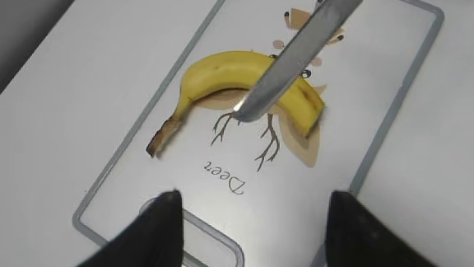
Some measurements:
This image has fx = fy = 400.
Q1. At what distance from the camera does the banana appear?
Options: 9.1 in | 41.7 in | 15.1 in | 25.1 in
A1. 15.1 in

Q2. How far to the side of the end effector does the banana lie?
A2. Left by 0.5 in.

